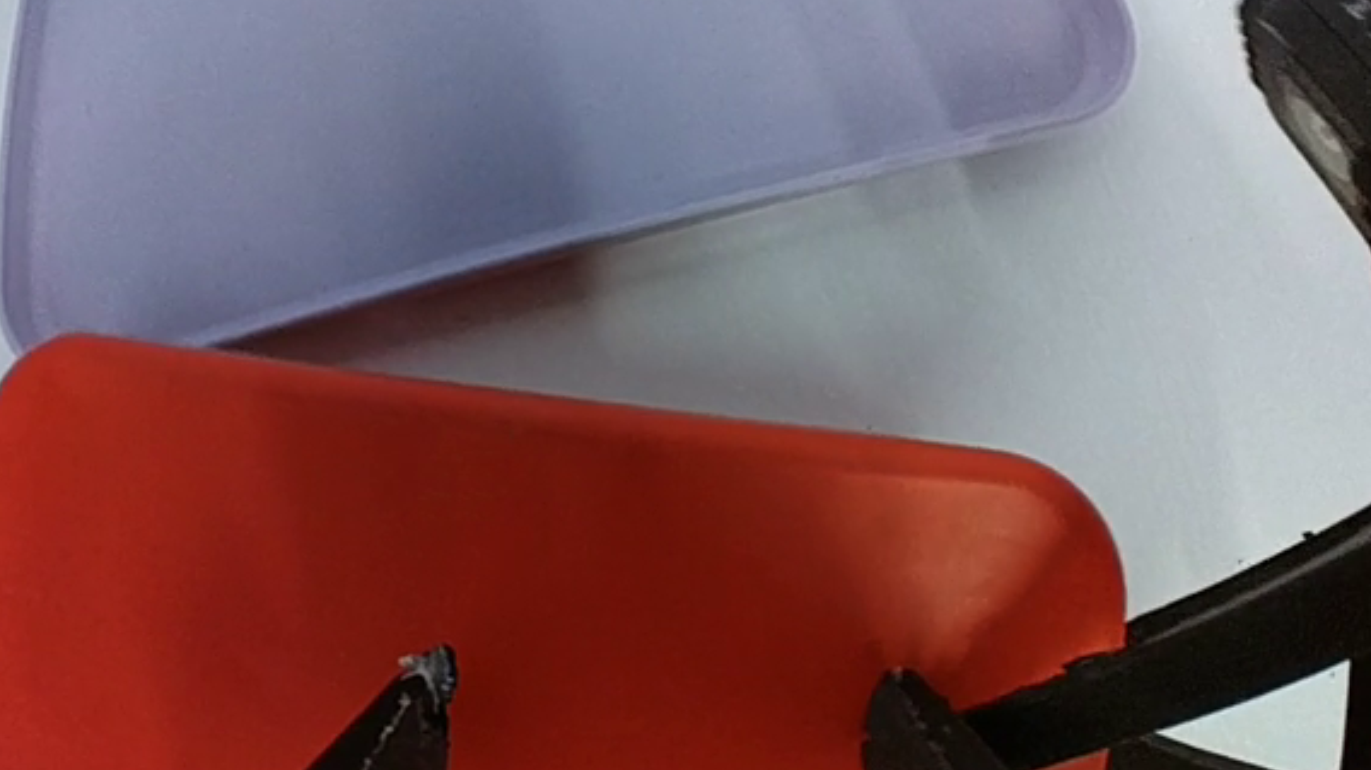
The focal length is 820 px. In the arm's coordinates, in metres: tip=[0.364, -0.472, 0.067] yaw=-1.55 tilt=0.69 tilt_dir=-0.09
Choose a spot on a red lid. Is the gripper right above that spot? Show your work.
Red lid: pixel (520, 575)
Where the gripper would land: (662, 716)
Gap right in the image: about -0.019 m
Gap up in the image: about 0.018 m
Image right, in the arm's axes = (cos(yaw), sin(yaw)) = (cos(-1.55), sin(-1.55)) = (0.021, -1.000)
Image up, in the arm's axes = (-sin(yaw), cos(yaw)) = (1.000, 0.021)
Move = gap right * image right + gap up * image up = -0.019 * (0.021, -1.000) + 0.018 * (1.000, 0.021) = (0.018, 0.019) m
Target = tip + move = (0.364, -0.472) + (0.018, 0.019) = (0.382, -0.453) m
Length of the move = sqrt(0.018^2 + 0.019^2) = 0.026 m
Lined up (within 0.02 m)? 0.026 >= 0.02, so no
